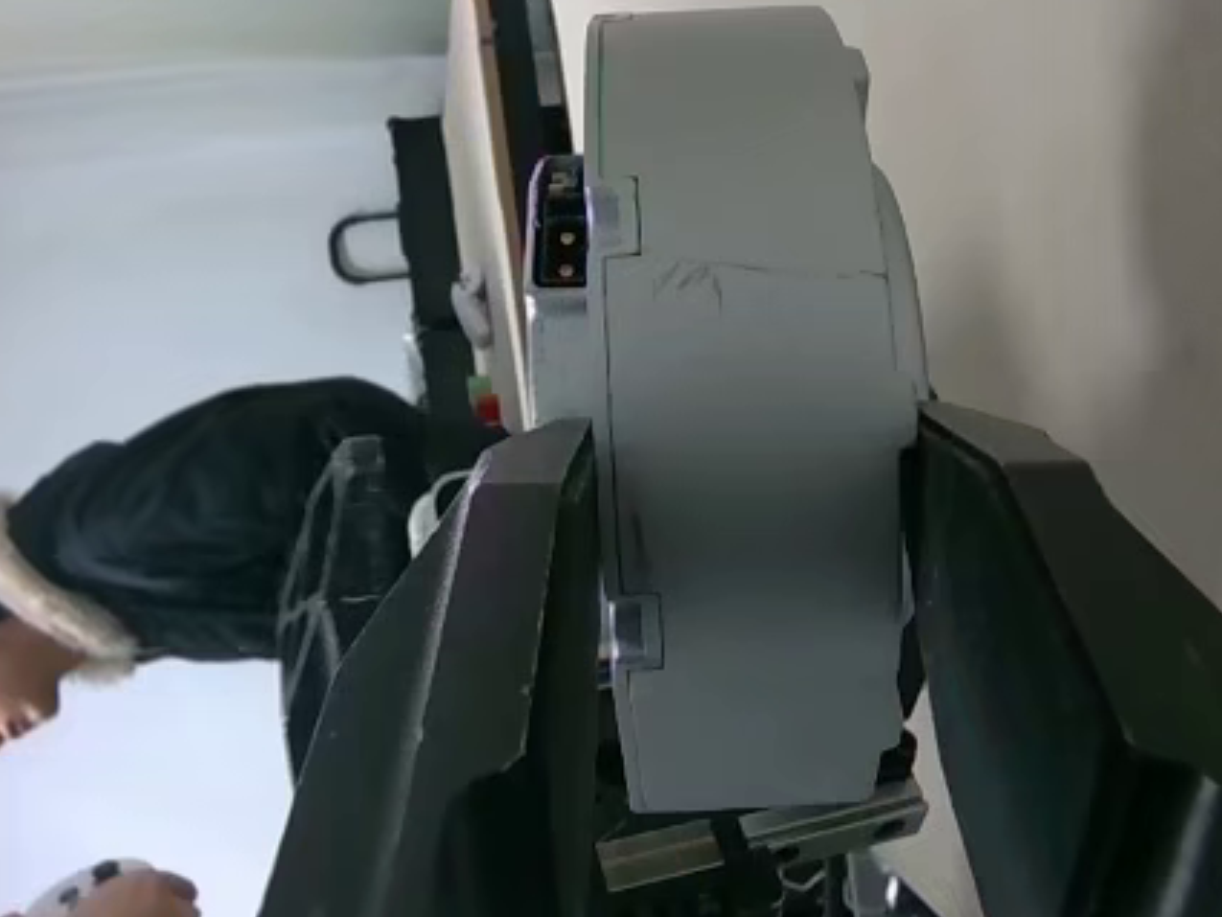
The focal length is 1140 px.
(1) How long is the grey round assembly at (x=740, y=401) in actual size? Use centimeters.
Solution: 7.7 centimeters
